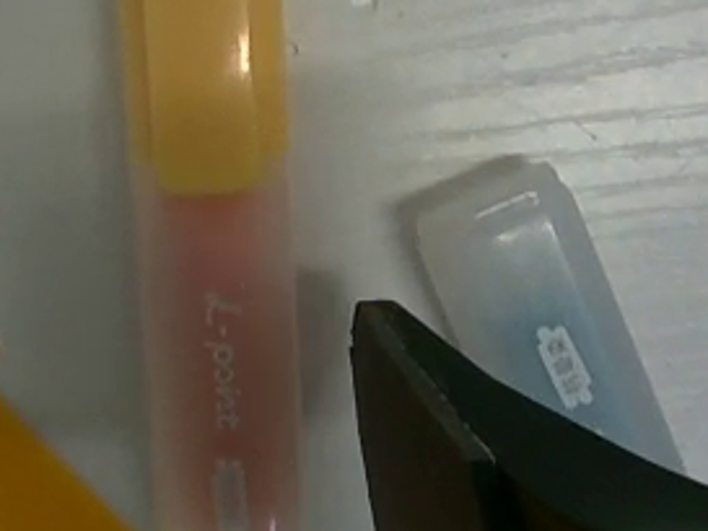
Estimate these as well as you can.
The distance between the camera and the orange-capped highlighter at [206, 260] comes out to 142 mm.
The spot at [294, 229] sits 157 mm from the camera.
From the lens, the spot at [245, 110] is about 138 mm away.
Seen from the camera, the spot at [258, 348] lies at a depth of 147 mm.
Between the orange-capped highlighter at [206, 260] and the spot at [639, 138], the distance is 68 mm.
